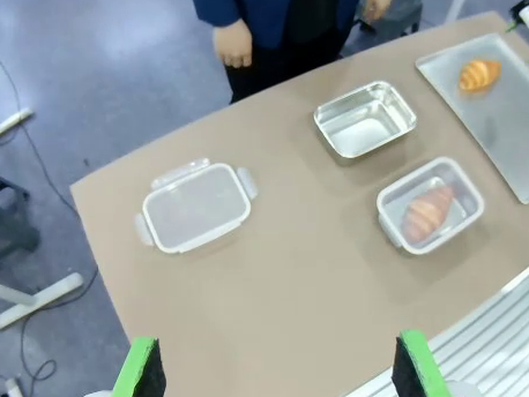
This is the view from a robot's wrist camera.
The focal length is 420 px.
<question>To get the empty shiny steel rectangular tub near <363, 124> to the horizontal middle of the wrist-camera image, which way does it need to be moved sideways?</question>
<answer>Left</answer>
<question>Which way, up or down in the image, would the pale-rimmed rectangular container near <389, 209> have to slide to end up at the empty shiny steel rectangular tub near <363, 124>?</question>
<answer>Up</answer>
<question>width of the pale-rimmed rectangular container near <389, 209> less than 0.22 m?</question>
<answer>Yep</answer>
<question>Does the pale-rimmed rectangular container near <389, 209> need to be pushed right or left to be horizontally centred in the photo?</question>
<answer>Left</answer>
